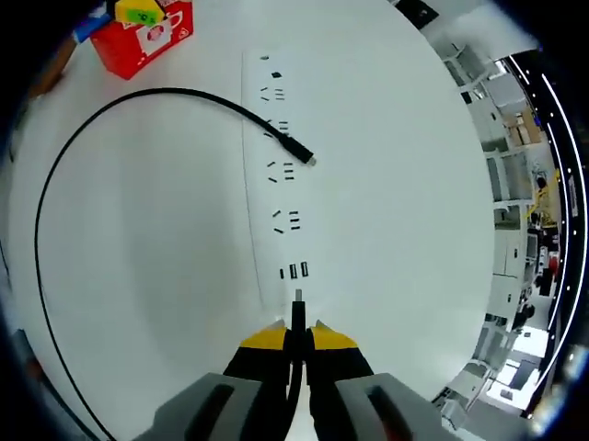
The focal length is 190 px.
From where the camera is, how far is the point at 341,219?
172mm

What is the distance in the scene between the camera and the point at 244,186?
14.7 cm

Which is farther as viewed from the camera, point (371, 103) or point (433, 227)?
point (433, 227)

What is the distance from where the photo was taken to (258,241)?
150mm

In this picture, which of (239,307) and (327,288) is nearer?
(239,307)

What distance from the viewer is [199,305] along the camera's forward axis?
0.447ft

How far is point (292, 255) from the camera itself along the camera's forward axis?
158 millimetres

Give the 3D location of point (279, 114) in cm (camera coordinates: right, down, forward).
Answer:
(-1.6, -10.8, 15.5)

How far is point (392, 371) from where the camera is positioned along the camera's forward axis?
0.678 feet

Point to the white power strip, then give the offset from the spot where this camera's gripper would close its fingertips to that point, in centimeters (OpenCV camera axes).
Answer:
[267,184], offset (-3.5, -9.4, 2.5)

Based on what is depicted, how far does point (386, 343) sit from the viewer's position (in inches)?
7.75

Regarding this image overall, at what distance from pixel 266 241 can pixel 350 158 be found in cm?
11.3

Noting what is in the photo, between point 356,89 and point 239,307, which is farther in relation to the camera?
point 356,89

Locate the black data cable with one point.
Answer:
(47,183)

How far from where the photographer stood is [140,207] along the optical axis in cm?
12.1

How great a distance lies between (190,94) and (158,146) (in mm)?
60

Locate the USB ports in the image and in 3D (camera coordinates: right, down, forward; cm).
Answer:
(294,271), at (-0.2, 3.3, 15.9)

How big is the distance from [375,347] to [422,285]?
103 millimetres

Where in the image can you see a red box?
(143,41)

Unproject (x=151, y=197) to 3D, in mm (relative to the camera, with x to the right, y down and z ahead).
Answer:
(-117, -28, 124)

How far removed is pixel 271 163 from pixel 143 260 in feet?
0.444
